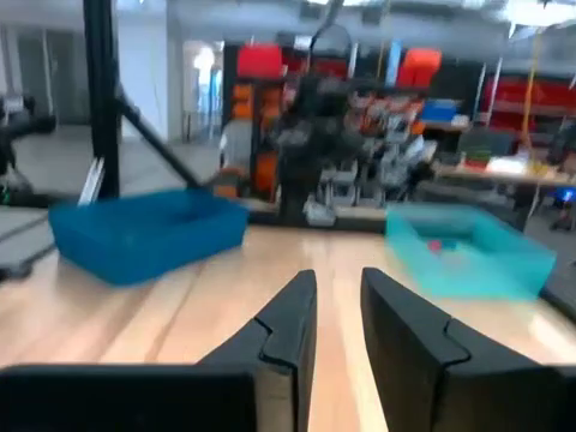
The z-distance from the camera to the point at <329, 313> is 47.3 cm.
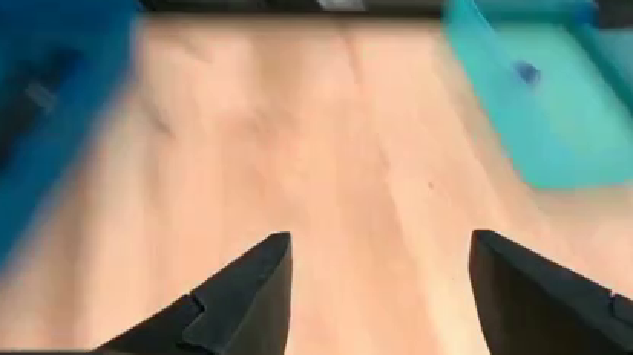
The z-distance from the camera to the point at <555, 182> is 43.9 cm.
